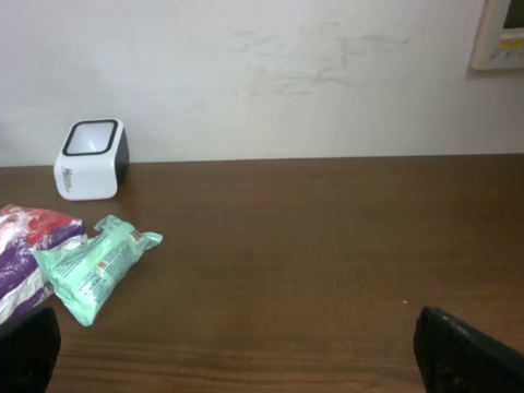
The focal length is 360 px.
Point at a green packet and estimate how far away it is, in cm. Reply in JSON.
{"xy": [84, 271], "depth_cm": 32.1}
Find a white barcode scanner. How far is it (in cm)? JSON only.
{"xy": [91, 165], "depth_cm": 50.7}
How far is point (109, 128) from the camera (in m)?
0.568
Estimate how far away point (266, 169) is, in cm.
59.9
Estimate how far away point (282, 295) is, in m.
0.344
